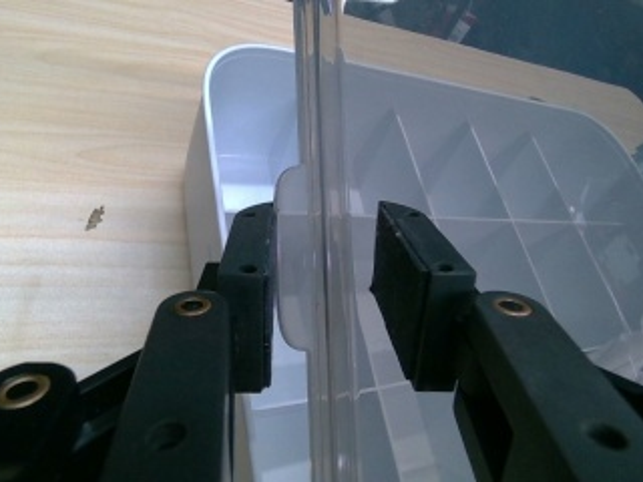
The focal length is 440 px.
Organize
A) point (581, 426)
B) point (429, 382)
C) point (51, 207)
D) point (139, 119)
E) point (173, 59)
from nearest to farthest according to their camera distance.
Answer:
point (581, 426)
point (429, 382)
point (51, 207)
point (139, 119)
point (173, 59)

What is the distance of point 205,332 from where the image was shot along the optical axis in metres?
0.07

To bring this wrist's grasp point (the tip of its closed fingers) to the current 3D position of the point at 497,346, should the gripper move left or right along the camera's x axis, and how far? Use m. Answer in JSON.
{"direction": "right", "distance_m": 0.021}

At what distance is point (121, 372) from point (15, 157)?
0.20 meters

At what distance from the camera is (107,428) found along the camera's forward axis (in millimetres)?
61

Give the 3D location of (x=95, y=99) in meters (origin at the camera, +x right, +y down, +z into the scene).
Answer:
(-0.132, -0.083, 0.247)

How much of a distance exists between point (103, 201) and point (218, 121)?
7.4 cm

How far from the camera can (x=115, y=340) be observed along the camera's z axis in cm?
19.4

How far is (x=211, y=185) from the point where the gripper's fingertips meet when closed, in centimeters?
7.1

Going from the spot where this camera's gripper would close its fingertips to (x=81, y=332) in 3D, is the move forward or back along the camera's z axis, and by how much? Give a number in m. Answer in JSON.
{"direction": "forward", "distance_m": 0.078}

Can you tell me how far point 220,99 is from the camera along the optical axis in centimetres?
21.7

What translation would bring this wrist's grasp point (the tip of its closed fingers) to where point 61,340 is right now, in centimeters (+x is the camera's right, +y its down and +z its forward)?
(-11.8, 4.2, 7.3)

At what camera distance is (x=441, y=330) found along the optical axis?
0.08 metres

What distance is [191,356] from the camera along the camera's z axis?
0.06m

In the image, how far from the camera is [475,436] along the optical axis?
0.221 ft

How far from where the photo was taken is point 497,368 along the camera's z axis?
0.204 feet

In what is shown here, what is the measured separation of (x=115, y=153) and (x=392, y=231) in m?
0.20

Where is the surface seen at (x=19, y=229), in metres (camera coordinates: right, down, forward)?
(-0.143, -0.005, 0.197)

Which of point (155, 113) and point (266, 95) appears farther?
point (155, 113)

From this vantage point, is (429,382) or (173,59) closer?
(429,382)

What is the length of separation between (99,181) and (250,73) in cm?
9.8

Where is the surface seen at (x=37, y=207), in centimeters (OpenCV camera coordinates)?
(-13.9, -1.6, 20.5)

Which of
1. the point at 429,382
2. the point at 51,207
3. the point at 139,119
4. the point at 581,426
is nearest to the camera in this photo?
the point at 581,426

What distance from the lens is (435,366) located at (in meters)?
0.08

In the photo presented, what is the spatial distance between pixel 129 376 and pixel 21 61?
0.25 meters

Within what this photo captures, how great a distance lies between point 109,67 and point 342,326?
0.818 ft

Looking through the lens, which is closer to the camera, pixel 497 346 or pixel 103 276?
pixel 497 346
